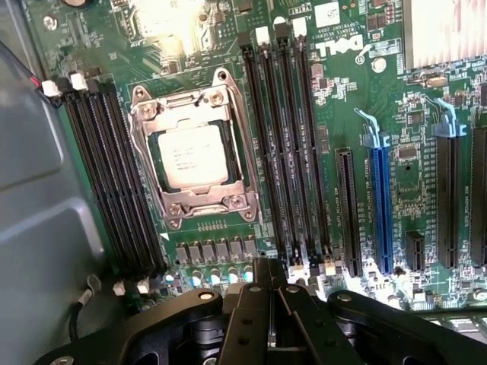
Give the 3D coordinates of the cpu relative to the camera origin, in metres, with the axis convention x right, y forward, z up.
Answer:
(-0.033, 0.195, 0.019)
Taking the camera as the origin, where is the silver metal retention bracket? Express it as x, y, z in metres along x right, y forward, z up.
Answer:
(-0.063, 0.194, 0.041)
